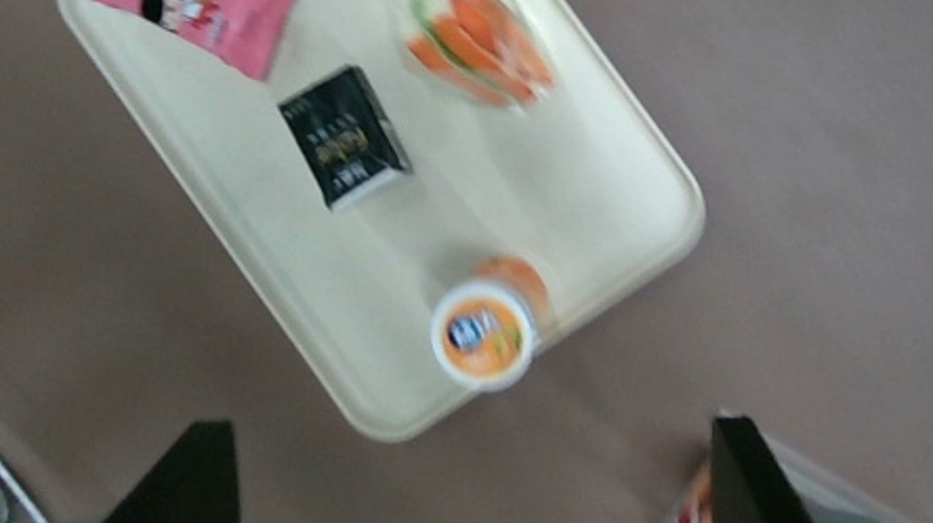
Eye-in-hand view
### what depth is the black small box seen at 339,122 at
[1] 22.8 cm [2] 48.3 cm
[2] 48.3 cm

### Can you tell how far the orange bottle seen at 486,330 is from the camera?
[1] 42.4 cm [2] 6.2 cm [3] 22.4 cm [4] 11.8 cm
[1] 42.4 cm

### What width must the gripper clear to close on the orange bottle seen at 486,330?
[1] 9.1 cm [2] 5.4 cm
[2] 5.4 cm

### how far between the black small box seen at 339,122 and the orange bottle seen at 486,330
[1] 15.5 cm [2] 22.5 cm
[1] 15.5 cm

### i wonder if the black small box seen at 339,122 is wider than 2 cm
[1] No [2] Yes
[2] Yes

